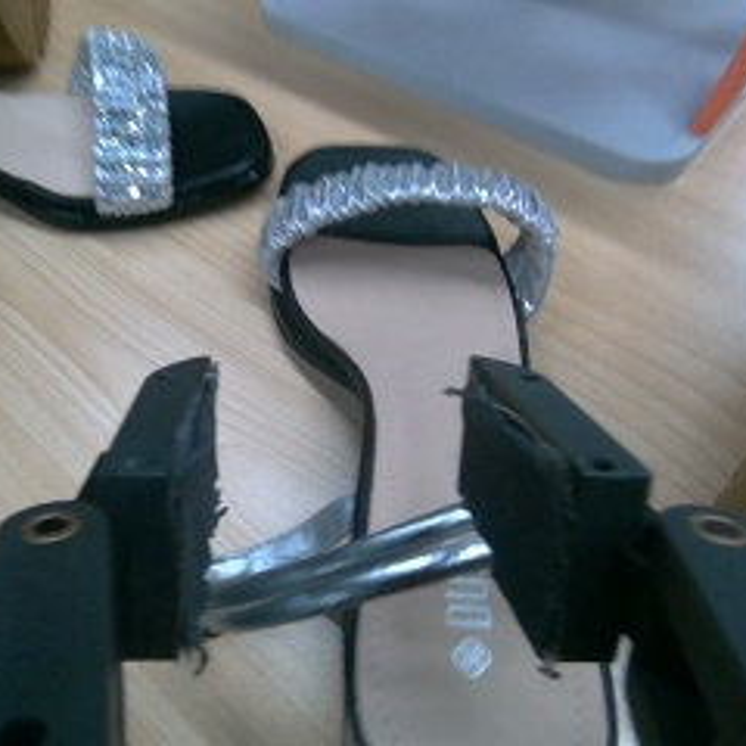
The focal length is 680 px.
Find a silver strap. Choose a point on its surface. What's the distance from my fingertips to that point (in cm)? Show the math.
Where the fingertips would meet: at (334, 423), depth ~ 11.2 cm
Silver strap: at (116, 69), depth ~ 27.5 cm
Forward = object depth - fingertip depth = 27.5 - 11.2 = 16.3 cm
Right of the fingertips ~ -7.6 cm
Down from the fingertips ~ -13.3 cm
Distance = sqrt(forward**2 + right**2 + down**2) = sqrt(16.3**2 + (-7.6)**2 + (-13.3)**2) = 22.4 cm
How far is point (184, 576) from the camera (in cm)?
7.9
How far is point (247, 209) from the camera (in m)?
0.290
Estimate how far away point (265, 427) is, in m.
0.226
